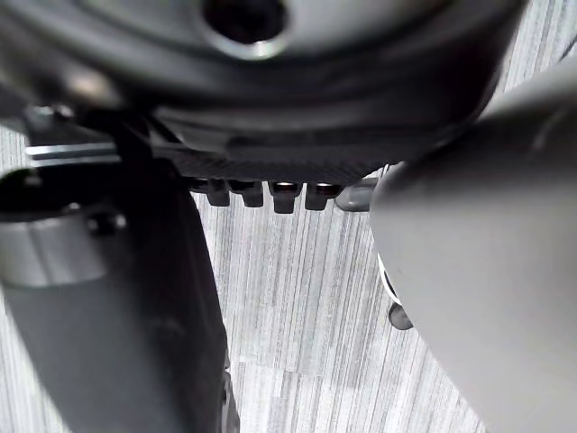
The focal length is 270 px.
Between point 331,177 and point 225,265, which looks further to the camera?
point 225,265

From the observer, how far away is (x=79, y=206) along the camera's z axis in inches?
1.66

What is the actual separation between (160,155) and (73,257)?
28mm

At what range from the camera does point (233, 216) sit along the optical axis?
1.986 ft

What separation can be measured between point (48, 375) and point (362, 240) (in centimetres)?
59.4

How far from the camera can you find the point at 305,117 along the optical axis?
0.052m

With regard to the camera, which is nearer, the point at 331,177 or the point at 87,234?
the point at 87,234

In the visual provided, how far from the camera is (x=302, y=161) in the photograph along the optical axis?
2.58 inches

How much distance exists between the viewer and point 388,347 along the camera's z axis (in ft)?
2.166

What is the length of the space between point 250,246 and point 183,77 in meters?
0.581

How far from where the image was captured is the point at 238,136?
55 millimetres

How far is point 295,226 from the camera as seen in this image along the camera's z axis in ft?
1.988

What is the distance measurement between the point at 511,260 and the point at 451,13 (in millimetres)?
41

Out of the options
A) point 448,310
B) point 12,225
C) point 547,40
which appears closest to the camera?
point 12,225

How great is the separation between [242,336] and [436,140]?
68.4cm

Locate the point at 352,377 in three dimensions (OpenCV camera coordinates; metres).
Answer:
(0.145, 0.390, 0.675)

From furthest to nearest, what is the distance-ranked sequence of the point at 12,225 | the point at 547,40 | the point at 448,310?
the point at 547,40 → the point at 448,310 → the point at 12,225

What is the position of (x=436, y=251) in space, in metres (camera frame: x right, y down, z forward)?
(0.032, 0.007, 0.062)

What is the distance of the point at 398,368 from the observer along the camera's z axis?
0.671m

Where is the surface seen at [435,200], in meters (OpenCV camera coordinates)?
(0.032, -0.004, 0.062)

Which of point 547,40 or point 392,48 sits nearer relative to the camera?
point 392,48

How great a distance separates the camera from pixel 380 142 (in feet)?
0.187

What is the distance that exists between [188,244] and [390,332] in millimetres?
696
